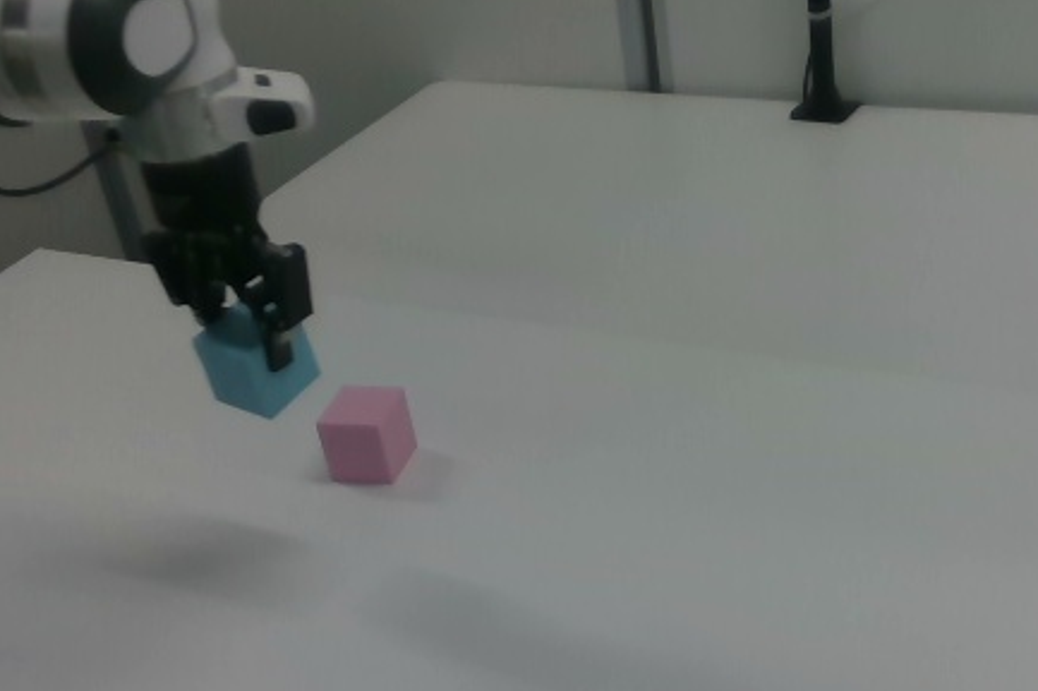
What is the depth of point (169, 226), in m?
1.020
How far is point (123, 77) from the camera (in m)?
0.867
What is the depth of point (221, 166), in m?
1.000
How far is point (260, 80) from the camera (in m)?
1.005
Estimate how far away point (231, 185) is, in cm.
101.1
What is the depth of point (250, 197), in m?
1.029
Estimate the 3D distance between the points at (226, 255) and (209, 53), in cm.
14.7
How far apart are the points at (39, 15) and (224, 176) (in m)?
0.184
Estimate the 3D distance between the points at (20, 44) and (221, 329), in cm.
30.8
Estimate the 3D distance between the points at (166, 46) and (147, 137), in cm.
9.7
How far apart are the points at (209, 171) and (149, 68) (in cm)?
12.3
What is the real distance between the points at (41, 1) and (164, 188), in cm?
17.8
